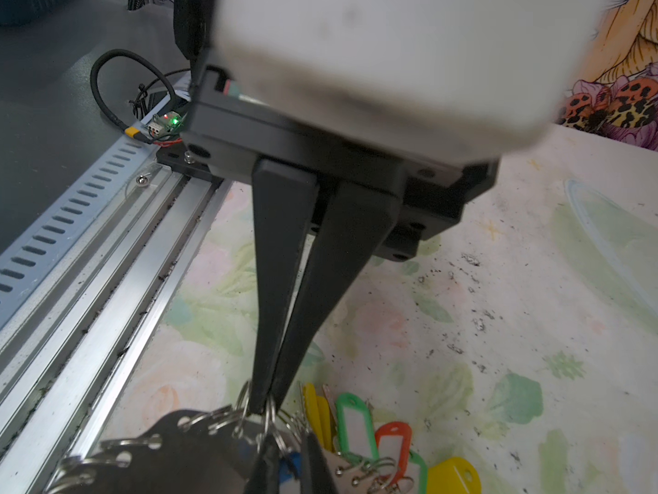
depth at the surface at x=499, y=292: 30.1 centimetres
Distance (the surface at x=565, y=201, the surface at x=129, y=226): 49.8 centimetres
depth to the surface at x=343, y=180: 10.0 centimetres
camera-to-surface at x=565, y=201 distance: 43.4 centimetres
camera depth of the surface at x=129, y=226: 24.4 centimetres
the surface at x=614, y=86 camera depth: 60.1 centimetres
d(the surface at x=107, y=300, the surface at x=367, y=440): 20.1 centimetres
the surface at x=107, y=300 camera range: 20.8 centimetres
